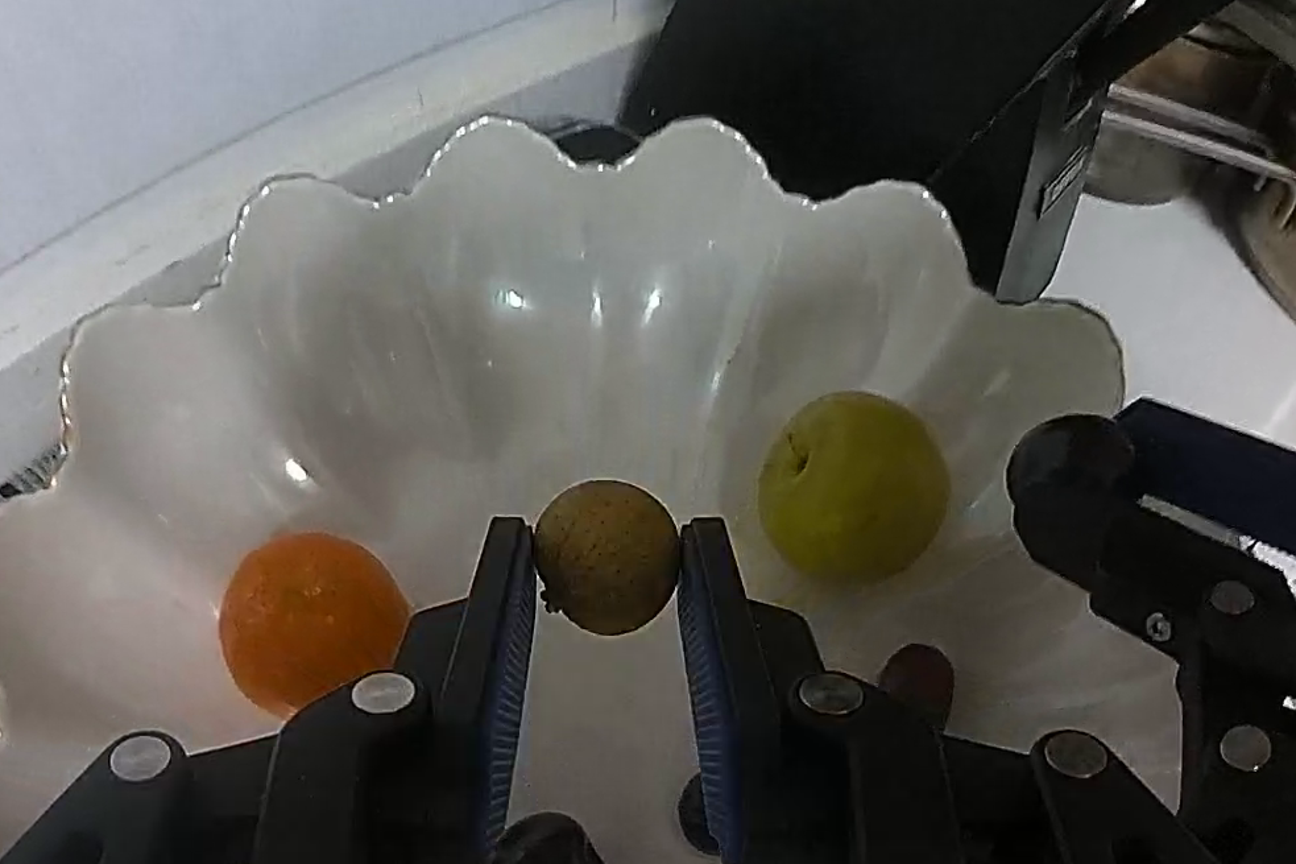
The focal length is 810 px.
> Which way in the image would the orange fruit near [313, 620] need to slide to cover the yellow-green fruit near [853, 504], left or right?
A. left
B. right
B
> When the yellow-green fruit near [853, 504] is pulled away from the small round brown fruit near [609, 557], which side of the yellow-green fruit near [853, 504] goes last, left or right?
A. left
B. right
A
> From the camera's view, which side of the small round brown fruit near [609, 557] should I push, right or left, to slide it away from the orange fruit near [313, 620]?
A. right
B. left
B
